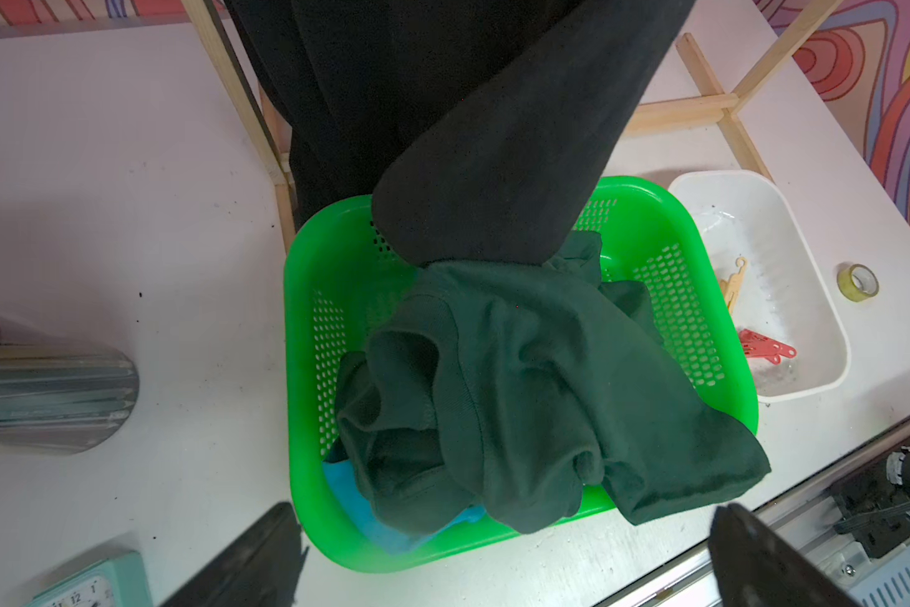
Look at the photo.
Question: How far do the arm's fingertips sit from the green basket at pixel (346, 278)?
A) 34 cm
B) 17 cm
C) 9 cm
D) 66 cm
Answer: A

